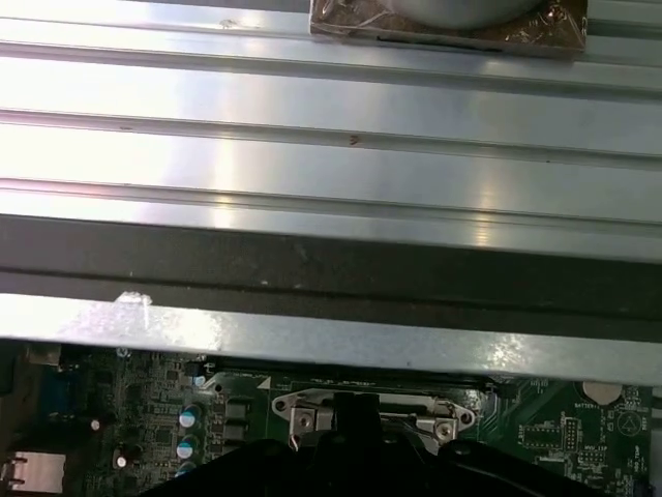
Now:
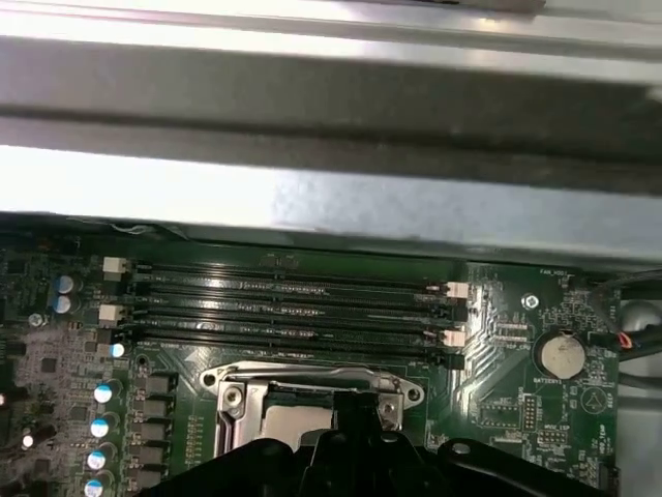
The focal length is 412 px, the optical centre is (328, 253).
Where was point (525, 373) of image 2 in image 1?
[567, 398]
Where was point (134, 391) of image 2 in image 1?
[212, 416]
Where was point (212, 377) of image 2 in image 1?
[283, 403]
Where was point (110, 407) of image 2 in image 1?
[190, 430]
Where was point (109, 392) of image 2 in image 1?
[192, 419]
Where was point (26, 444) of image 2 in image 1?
[119, 465]
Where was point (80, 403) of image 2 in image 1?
[163, 426]
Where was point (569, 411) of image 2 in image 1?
[606, 433]
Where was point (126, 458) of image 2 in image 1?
hidden
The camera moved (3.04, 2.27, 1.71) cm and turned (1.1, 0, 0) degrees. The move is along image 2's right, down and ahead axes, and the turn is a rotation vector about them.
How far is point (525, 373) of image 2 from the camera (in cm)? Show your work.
Match in image 1: (567, 398)
Lens distortion: small
Without the rotation = (567, 398) rotated by (-1.1, 0, 0) degrees = (569, 407)
Parallax in x = 569 − 525 = 44 px
Pixels from centre = 569 − 328 = 241 px
Depth = (focal length × move right − pixels from centre × move ahead) ÷ parallax = (412 × 3.04 − 241 × 1.71) ÷ 44 = (1252.48 − 412.11) ÷ 44 = 840.37 ÷ 44 = 19.1 cm
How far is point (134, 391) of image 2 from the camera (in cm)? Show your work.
Match in image 1: (212, 416)
Lens distortion: small
Without the rotation = (212, 416) rotated by (-1.1, 0, 0) degrees = (211, 425)
Parallax in x = 211 − 134 = 77 px
Pixels from centre = 211 − 328 = -117 px
Depth = (focal length × move right − pixels from centre × move ahead) ÷ parallax = (412 × 3.04 − (-117) × 1.71) ÷ 77 = (1252.48 − (-200.07)) ÷ 77 = 1452.55 ÷ 77 = 18.9 cm
